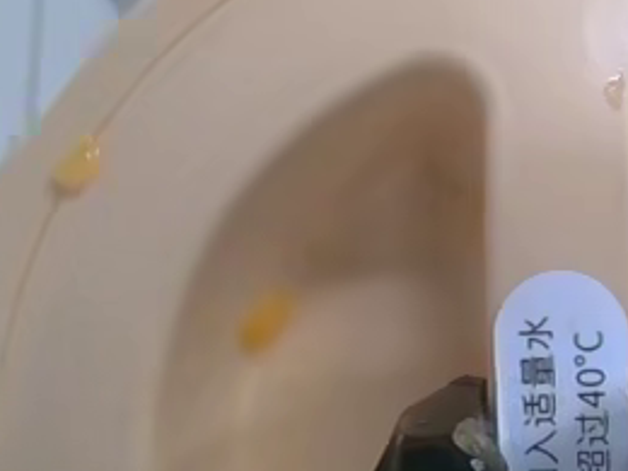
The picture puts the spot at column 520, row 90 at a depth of 10.3 cm.
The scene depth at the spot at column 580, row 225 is 9.5 cm.
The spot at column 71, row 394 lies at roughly 10.6 cm from the camera.
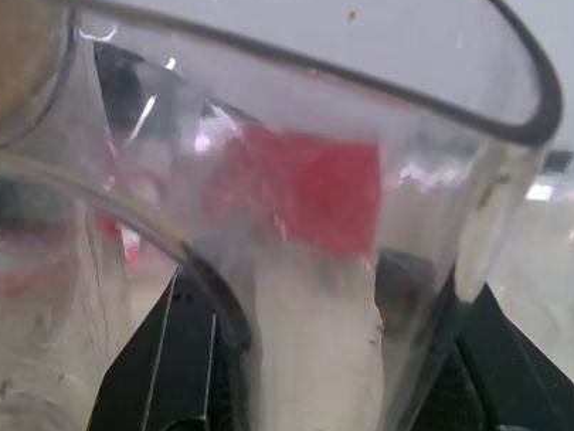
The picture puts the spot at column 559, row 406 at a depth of 6.8 cm.
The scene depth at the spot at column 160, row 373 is 6.4 cm.
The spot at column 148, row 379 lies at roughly 6.3 cm from the camera.
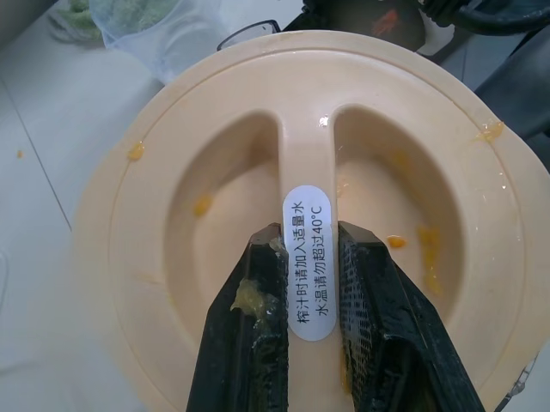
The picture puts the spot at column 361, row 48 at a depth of 11.3 cm.
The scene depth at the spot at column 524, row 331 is 9.0 cm.
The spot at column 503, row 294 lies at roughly 9.2 cm from the camera.
